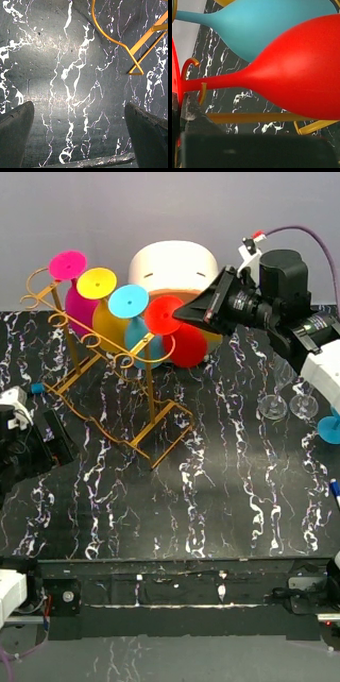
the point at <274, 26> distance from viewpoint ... 21 cm
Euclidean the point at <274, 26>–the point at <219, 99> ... 47 cm
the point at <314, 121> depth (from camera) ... 48 cm
